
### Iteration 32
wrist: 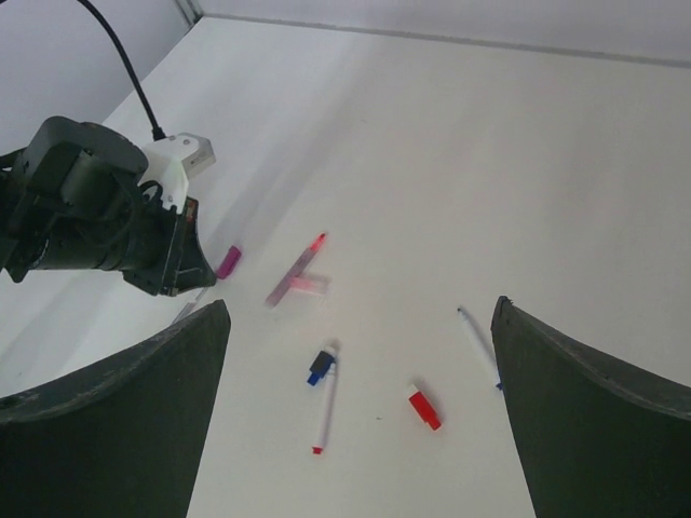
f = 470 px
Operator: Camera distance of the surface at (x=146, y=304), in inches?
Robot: 21.9

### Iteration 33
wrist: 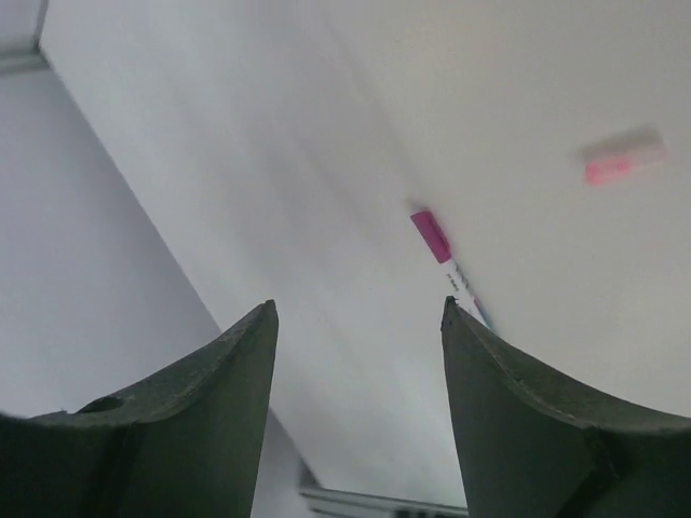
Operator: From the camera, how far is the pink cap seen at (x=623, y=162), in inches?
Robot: 9.7
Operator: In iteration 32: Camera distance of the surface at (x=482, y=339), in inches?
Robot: 16.7

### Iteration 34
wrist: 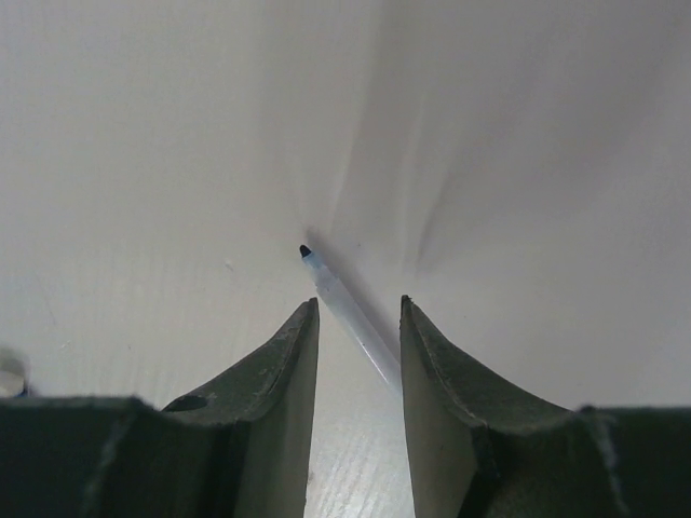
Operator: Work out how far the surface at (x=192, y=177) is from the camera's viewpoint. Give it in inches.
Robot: 6.0

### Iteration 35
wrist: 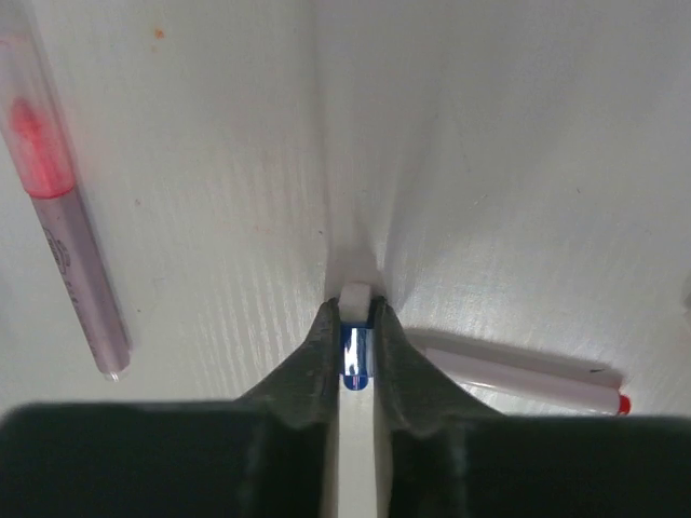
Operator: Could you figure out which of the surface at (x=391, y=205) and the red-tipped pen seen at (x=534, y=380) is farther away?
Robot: red-tipped pen seen at (x=534, y=380)
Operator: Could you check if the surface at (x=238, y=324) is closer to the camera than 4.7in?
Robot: No
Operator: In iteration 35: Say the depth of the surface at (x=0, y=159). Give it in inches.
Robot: 5.4
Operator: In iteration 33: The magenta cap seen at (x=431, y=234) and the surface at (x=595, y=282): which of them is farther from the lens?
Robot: magenta cap seen at (x=431, y=234)
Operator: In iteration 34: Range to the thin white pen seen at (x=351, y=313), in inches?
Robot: 6.5
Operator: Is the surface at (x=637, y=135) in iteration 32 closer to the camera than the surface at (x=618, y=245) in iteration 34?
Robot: No
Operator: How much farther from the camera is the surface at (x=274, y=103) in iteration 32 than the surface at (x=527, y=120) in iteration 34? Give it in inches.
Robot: 21.7
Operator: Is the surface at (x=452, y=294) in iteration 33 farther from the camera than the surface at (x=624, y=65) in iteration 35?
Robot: Yes
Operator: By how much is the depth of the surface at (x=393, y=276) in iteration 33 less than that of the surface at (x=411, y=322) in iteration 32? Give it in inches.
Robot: 2.4
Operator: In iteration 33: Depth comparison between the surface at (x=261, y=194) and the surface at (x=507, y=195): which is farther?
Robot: surface at (x=261, y=194)
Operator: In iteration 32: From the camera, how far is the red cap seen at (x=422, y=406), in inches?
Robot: 15.8
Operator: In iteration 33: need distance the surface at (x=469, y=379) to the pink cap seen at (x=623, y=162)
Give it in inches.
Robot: 7.9
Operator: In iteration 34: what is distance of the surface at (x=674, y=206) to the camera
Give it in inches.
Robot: 5.7
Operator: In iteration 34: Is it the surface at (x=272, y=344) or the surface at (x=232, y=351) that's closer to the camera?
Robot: surface at (x=272, y=344)
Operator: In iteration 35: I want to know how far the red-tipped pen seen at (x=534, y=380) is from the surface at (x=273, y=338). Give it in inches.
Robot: 3.6
